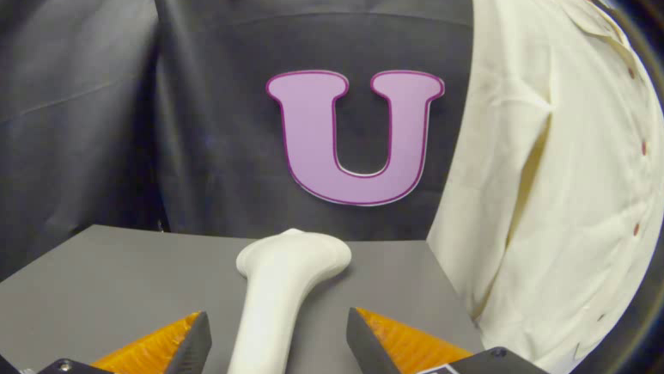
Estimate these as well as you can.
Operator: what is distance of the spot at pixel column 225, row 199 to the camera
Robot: Roughly 63.7 centimeters from the viewpoint.
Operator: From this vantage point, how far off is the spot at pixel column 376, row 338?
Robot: Looks like 10.8 centimeters.
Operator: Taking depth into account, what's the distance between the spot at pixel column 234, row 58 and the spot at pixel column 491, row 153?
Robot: Straight line: 54.6 centimeters.
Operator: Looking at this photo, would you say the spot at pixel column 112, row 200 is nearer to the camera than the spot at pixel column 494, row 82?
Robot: No
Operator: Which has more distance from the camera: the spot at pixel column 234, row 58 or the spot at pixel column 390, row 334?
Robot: The spot at pixel column 234, row 58 is the farther one.
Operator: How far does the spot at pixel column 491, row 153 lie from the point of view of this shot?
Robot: I'd estimate 27.6 centimeters.
